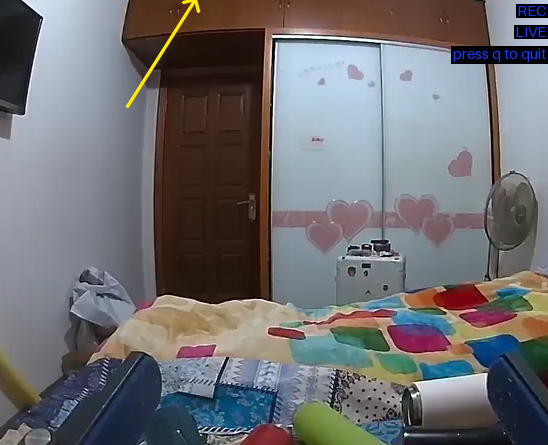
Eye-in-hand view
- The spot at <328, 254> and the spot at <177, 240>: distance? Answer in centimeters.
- 130 centimetres
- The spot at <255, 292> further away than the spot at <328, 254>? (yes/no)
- Yes
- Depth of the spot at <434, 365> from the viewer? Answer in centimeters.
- 82 centimetres
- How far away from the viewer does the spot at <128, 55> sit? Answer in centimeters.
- 255 centimetres
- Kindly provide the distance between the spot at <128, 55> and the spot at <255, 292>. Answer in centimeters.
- 205 centimetres
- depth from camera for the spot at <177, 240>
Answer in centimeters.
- 307 centimetres
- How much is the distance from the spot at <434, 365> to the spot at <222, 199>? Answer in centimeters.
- 240 centimetres
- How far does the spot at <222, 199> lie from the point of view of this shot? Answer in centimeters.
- 304 centimetres
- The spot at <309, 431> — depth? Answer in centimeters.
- 45 centimetres
